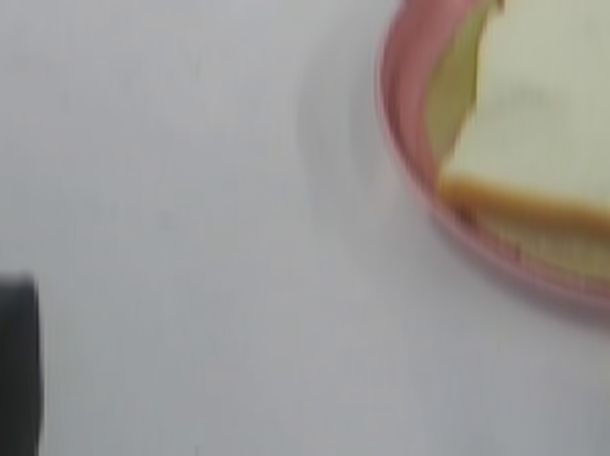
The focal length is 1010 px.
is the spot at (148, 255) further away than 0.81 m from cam No
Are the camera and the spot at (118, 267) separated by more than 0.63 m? No
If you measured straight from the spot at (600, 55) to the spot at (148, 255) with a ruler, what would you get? 0.200 m
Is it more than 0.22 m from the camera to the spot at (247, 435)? Yes
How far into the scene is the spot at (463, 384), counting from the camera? 0.383 m
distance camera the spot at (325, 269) 0.410 m
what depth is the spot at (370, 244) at 0.415 m
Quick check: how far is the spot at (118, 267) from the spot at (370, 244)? 0.102 m
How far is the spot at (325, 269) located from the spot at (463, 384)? 0.070 m
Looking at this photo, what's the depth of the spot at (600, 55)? 0.398 m
